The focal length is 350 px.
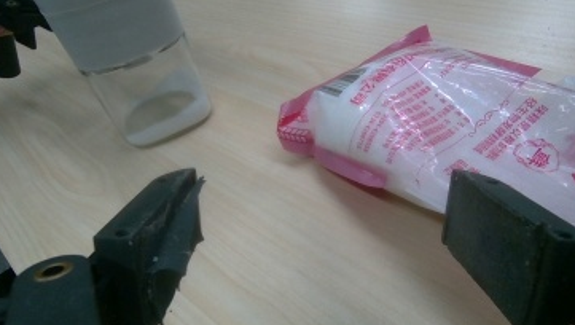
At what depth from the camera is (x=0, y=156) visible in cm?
29.1

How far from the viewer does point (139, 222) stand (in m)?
0.070

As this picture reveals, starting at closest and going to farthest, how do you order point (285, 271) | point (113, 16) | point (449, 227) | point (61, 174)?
point (449, 227) → point (285, 271) → point (113, 16) → point (61, 174)

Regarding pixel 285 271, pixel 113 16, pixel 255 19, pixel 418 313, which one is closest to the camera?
pixel 418 313

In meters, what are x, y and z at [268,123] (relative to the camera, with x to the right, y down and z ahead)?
(-0.014, -0.029, 0.260)

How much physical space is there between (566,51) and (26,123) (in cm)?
46.4

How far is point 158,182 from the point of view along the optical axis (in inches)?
3.49

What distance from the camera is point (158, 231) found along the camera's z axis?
0.245 feet

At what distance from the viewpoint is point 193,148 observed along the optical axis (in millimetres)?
254

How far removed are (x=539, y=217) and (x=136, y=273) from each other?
8.0cm

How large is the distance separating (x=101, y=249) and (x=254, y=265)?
120 millimetres

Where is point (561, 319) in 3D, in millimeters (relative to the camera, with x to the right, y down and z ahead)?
(52, 30, 65)

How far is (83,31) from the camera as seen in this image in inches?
8.29

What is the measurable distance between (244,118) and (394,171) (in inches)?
5.49

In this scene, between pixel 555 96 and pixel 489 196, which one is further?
pixel 555 96

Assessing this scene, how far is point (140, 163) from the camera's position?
253 millimetres

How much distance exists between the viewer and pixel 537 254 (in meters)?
0.065

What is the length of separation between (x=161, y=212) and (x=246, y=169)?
153mm

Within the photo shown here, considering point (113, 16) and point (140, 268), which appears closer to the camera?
point (140, 268)

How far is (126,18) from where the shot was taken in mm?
213

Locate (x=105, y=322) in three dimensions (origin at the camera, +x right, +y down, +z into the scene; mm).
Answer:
(-35, 31, 66)

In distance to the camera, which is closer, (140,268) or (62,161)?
(140,268)

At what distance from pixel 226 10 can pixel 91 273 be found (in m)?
0.435
